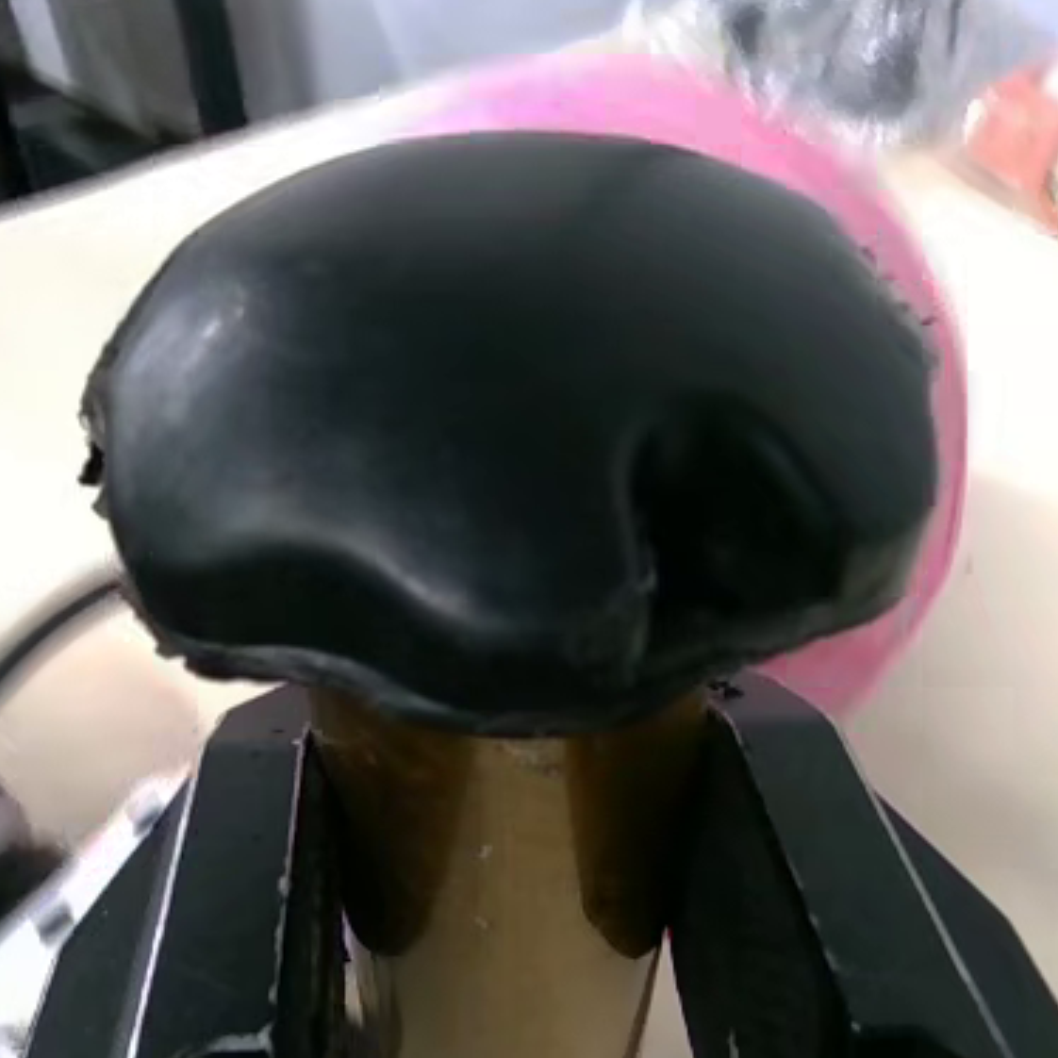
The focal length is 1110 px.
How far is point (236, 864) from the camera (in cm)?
6.7
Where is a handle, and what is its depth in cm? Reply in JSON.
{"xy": [507, 417], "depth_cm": 5.6}
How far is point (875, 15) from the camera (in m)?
0.575
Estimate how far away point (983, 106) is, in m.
0.544
